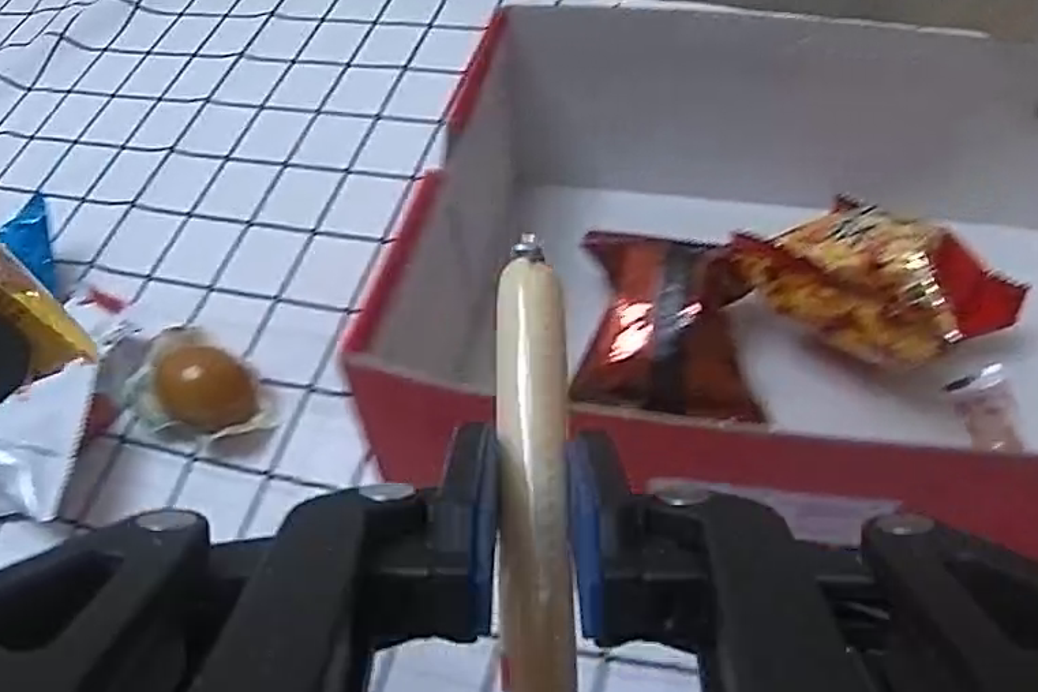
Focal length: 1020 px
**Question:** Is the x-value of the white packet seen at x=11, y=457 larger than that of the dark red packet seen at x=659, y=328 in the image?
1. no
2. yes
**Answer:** 1

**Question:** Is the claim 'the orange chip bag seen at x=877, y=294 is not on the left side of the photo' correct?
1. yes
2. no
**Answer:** 1

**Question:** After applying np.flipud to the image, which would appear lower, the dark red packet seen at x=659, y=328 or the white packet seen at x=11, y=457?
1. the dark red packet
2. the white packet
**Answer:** 1

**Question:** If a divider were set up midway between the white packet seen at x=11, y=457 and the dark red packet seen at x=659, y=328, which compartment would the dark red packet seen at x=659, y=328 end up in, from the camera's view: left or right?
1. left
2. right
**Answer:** 2

